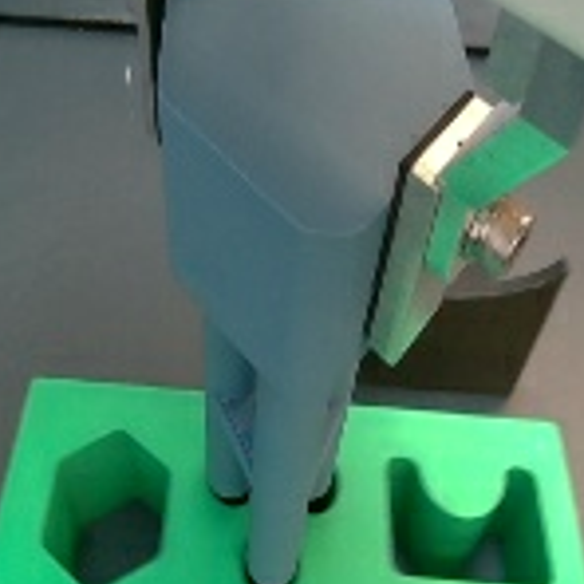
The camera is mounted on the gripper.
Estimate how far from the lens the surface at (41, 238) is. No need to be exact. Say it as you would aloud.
Thirty-seven centimetres
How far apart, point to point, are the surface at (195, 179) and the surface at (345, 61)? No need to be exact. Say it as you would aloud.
Four centimetres
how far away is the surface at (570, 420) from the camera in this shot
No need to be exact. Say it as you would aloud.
Thirty-three centimetres
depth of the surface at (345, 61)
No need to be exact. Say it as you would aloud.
Fourteen centimetres
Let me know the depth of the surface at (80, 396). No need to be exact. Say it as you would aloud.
Twenty-six centimetres
